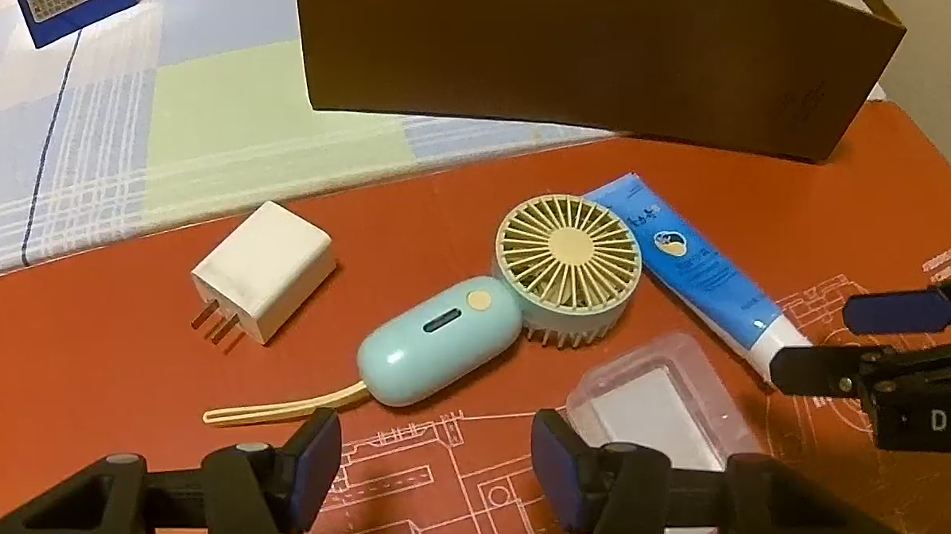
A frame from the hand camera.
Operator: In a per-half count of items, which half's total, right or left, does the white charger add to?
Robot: left
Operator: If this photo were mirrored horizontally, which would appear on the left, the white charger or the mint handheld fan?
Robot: the mint handheld fan
